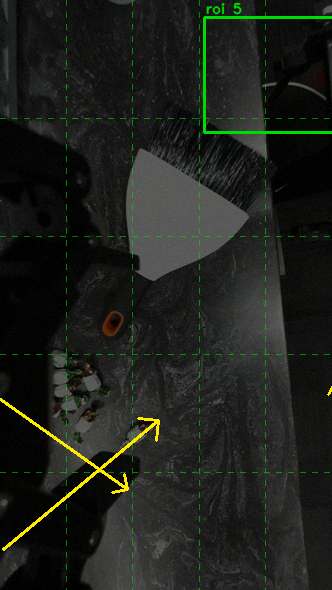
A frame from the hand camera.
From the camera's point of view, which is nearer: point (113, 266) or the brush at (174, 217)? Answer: It's point (113, 266).
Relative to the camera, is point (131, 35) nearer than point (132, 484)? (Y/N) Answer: Y.
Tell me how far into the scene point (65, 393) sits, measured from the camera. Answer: The camera is 18.5 inches from point (65, 393).
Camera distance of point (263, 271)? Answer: Point (263, 271) sits about 16.8 inches away.
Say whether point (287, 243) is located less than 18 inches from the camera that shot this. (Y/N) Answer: N.
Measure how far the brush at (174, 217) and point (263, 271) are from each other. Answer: Approximately 5.2 inches.
